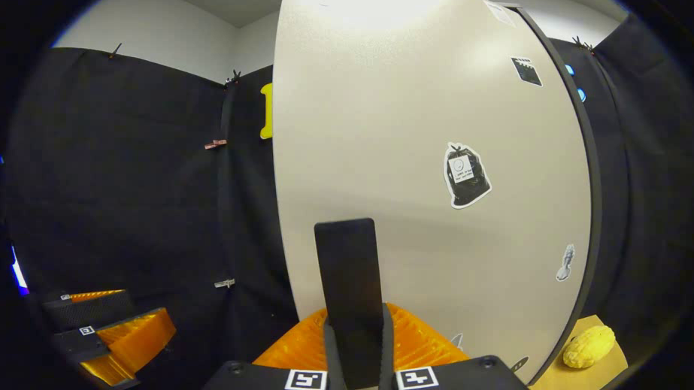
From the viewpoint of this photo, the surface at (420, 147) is 12.9 centimeters away.
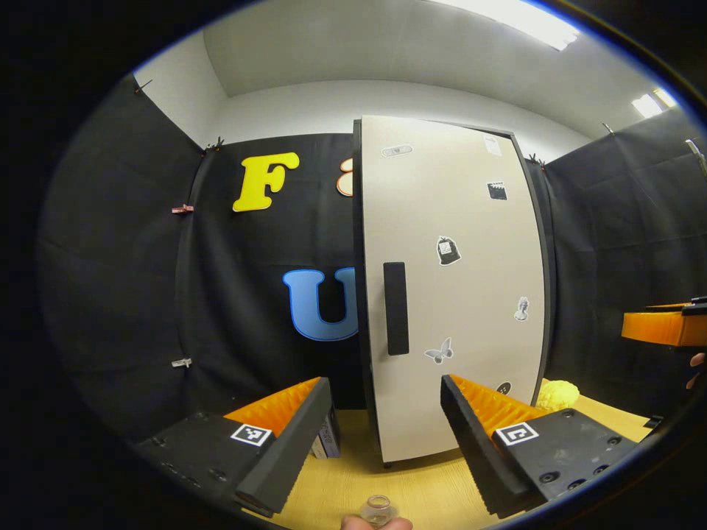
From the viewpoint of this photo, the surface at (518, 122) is 96.7 centimeters away.
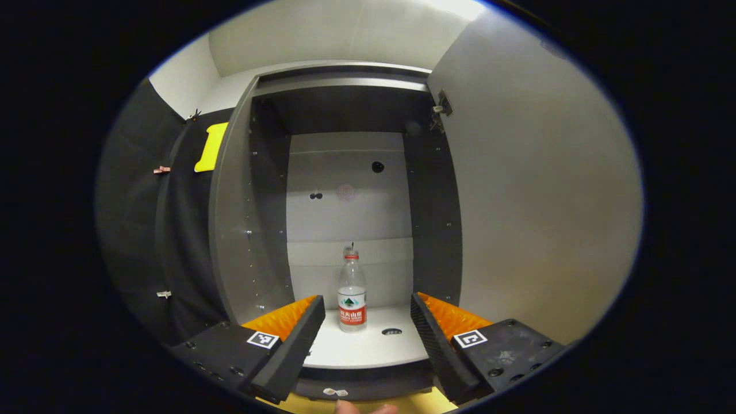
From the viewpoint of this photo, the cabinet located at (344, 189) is 50.7 centimeters away.
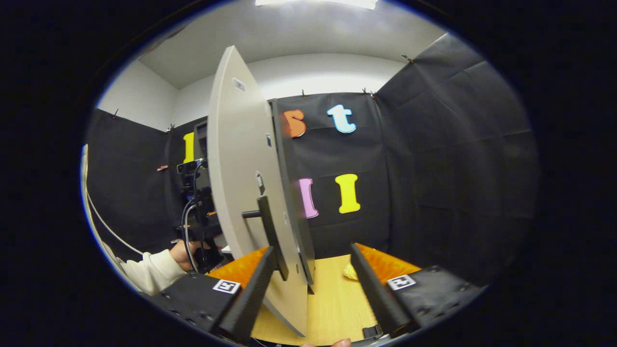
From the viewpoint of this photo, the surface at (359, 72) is 109.3 centimeters away.
